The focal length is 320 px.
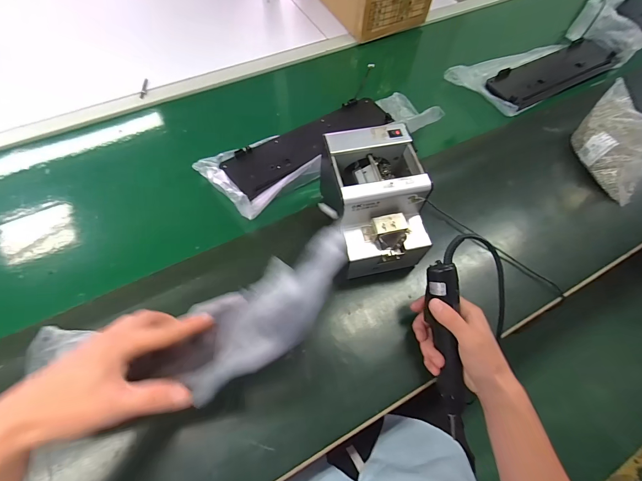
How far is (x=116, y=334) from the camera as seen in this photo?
1.067 feet

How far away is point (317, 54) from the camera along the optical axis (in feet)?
2.640

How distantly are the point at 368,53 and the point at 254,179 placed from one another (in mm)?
536

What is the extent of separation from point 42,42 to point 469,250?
50.78 inches

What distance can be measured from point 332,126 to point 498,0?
2.529 feet

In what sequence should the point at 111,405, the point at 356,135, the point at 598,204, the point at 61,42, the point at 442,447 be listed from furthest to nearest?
the point at 61,42 → the point at 598,204 → the point at 442,447 → the point at 356,135 → the point at 111,405

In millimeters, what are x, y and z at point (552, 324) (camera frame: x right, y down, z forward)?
(1001, 363, 1388)

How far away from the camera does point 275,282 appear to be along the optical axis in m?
0.273

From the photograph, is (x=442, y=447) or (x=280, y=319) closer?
(x=280, y=319)

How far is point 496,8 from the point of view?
1.691 meters

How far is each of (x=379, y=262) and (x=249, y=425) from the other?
28.1 cm

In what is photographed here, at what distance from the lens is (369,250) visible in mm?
456

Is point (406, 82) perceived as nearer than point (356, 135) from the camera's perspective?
No

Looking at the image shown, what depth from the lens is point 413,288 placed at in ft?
1.702

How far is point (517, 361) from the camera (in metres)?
1.570

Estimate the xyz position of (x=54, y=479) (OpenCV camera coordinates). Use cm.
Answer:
(-32.1, 28.8, 38.7)

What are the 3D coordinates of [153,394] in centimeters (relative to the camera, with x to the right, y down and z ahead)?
(-14.9, 13.7, 28.7)

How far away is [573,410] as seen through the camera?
4.582ft

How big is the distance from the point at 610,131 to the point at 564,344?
1.127 m

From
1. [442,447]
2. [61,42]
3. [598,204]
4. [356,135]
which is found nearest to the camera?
[356,135]

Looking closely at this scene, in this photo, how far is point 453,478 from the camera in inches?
19.28

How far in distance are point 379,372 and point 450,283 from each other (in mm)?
160

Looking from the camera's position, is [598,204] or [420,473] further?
[598,204]
